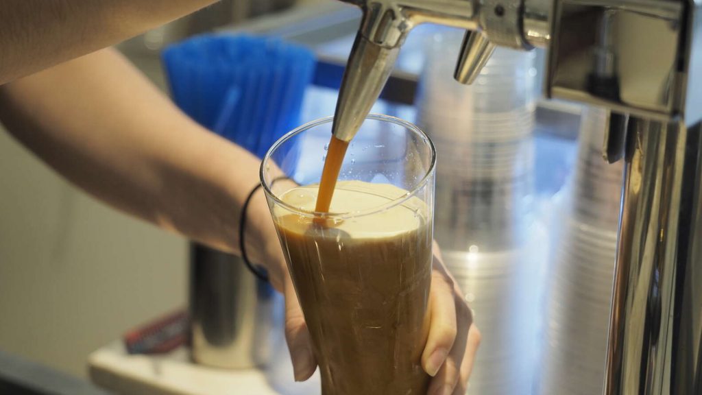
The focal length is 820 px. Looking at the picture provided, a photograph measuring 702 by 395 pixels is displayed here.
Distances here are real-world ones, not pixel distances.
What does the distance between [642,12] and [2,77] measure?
1.22 ft

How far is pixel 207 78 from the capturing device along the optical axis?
877 mm

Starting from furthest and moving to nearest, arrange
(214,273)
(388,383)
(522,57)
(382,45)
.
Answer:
(214,273), (522,57), (388,383), (382,45)

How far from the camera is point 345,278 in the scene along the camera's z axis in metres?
0.45

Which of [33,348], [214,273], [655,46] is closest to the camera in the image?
[655,46]

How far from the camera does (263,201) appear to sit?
27.4 inches

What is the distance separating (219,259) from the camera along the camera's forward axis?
936 millimetres

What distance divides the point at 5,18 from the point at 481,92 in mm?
428

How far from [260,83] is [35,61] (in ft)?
1.34

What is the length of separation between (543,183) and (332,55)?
0.46m

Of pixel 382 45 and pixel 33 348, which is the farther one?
pixel 33 348

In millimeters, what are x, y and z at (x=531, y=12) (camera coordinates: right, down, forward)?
(73, -74, 331)

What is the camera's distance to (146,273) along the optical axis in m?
2.39

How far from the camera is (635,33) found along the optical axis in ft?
1.02

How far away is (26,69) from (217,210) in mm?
301

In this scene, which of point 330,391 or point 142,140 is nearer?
point 330,391

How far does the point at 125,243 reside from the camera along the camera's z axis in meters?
2.51

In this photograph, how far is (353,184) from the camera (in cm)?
50

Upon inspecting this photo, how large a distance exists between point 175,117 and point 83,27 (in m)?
0.36

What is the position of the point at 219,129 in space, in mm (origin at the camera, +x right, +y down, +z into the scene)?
(-144, -74, 894)

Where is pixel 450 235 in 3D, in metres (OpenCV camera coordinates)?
(0.09, 0.04, 0.76)

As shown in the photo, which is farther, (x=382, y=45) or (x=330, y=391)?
(x=330, y=391)

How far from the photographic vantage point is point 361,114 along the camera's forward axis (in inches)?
15.0
